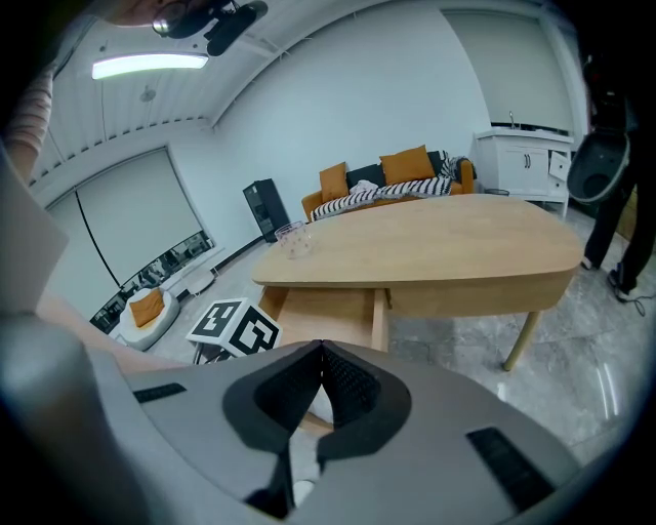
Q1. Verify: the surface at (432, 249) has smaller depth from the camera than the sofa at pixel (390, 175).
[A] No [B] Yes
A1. [B]

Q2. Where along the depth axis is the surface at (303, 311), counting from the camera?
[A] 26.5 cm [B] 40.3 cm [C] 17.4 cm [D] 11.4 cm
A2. [B]

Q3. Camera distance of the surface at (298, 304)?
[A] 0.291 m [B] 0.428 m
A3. [B]

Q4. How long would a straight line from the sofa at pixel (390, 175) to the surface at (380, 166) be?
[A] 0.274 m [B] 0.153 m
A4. [A]

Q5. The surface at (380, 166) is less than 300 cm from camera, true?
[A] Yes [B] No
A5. [A]

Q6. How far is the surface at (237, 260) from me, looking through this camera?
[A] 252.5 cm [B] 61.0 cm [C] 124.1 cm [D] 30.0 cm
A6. [A]

